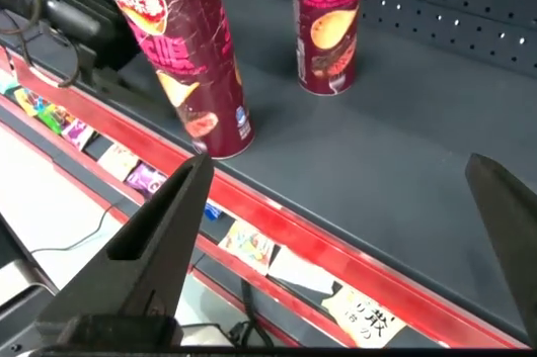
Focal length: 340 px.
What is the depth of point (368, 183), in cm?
30.8
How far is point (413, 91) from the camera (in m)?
0.380
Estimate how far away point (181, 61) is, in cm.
23.3
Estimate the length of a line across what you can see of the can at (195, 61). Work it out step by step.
Actual size ≈ 6.3 cm
Opposite edges: (160, 81), (232, 42)
Apparent size = √((232 − 160)² + (81 − 42)²) = 82 px
